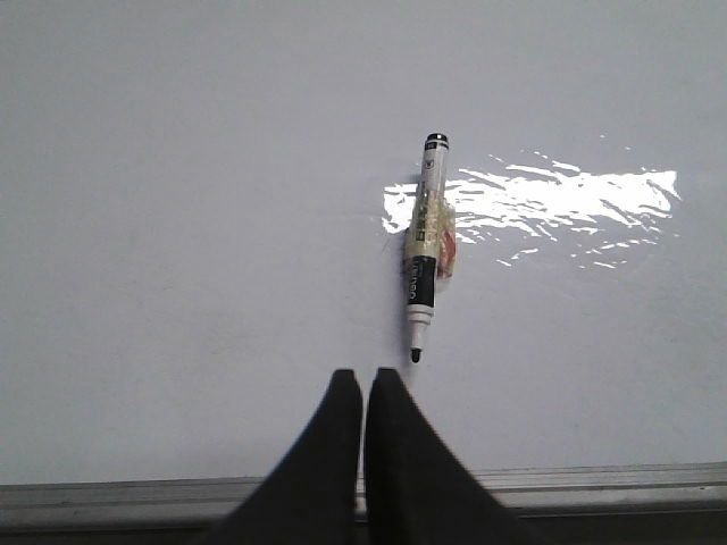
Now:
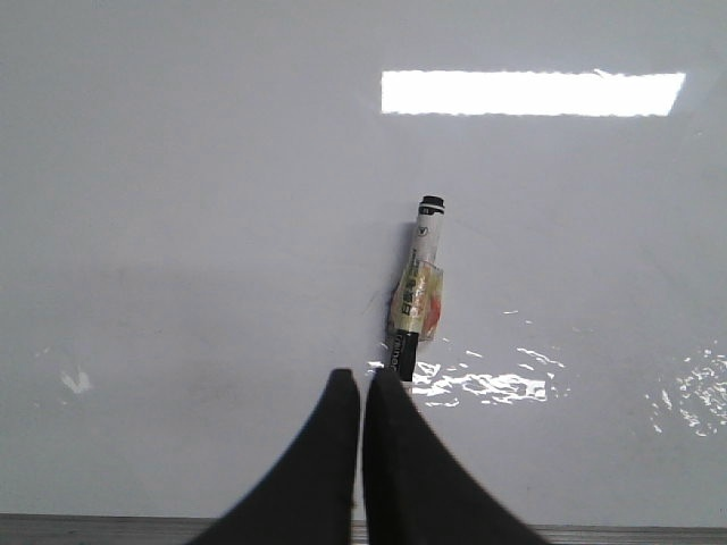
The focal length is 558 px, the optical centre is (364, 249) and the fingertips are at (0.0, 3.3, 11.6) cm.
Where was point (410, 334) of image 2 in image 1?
[427, 259]
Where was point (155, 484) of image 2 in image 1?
[161, 442]
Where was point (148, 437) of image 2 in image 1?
[156, 392]
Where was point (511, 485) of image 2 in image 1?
[557, 424]
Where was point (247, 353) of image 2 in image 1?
[260, 301]
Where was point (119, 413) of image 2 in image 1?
[126, 370]
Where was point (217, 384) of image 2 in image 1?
[230, 333]
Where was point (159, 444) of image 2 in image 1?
[168, 399]
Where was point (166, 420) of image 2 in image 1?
[176, 373]
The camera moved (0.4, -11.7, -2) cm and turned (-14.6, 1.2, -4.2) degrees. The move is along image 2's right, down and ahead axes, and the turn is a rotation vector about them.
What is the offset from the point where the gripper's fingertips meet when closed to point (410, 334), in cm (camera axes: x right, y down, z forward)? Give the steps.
In image 1: (427, 259)
Lens distortion: small
Corrected for the turn = (427, 259) rotated by (14.6, -1.2, 4.2) degrees = (421, 119)
Disparity in y = 119 - 334 = -215 px
Pixels from centre = 119 - 249 = -130 px
Depth = (focal length * move down - pixels from centre * move ahead) / disparity = (558 * (-11.7) - (-130) * (-2)) / (-215) = (-6528.6 - 260) / (-215) = -6788.6 / (-215) = 31.6 cm
Right of the camera = (x - centre x) * depth / focal length = (410 - 364) * 31.6 / 558 = 2.6 cm
Down from the camera = (y - centre y) * depth / focal length = (334 - 249) * 31.6 / 558 = 4.8 cm
Offset = (right, down, depth) - fingertips = (2.6, 4.8, 31.6) - (0.0, 3.3, 11.6) = (2.6, 1.5, 20.0) cm
Would the fingertips close on that exact spot? no
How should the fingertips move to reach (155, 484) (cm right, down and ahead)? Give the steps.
In image 1: (161, 442)
Lens distortion: small
Corrected for the turn = (161, 442) rotated by (14.6, -1.2, 4.2) degrees = (150, 279)
Disparity in y = 279 - 484 = -205 px
Pixels from centre = 279 - 249 = 30 px
Depth = (focal length * move down - pixels from centre * move ahead) / disparity = (558 * (-11.7) - 30 * (-2)) / (-205) = (-6528.6 - (-60)) / (-205) = -6468.6 / (-205) = 31.6 cm
Right of the camera: about -11.7 cm
Down from the camera: about 13.1 cm
Offset = (right, down, depth) - fingertips = (-11.7, 13.1, 31.6) - (0.0, 3.3, 11.6) = (-11.7, 9.8, 20.0) cm
Would the fingertips close on that exact spot? no
